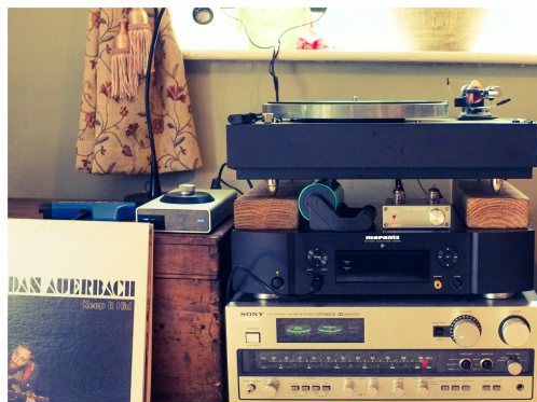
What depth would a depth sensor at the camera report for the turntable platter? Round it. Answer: 163 cm
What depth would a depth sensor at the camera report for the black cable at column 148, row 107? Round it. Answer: 192 cm
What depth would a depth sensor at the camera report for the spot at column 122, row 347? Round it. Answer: 165 cm
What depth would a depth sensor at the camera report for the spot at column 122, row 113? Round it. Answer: 194 cm
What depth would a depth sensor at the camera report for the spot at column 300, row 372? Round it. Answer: 166 cm
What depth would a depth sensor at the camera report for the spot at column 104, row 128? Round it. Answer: 194 cm
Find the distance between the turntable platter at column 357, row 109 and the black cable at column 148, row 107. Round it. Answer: 46 cm
